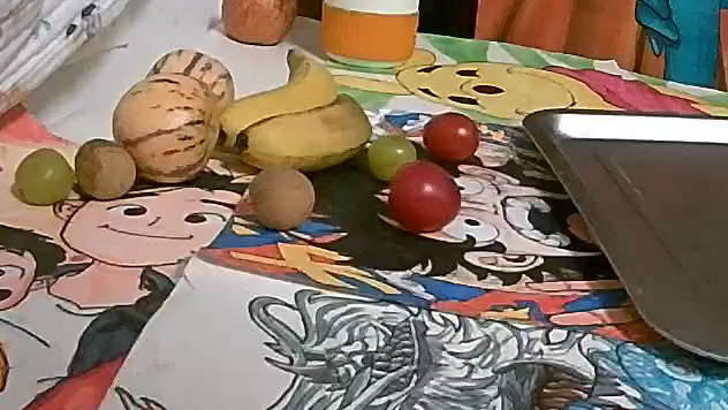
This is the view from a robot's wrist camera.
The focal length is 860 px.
To reach the red cherry tomato at 425,199, which way would the green grape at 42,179 need to slide across the image, right or left?
Right

Does the red cherry tomato at 425,199 measure less than 5 cm in width? Answer yes or no.
Yes

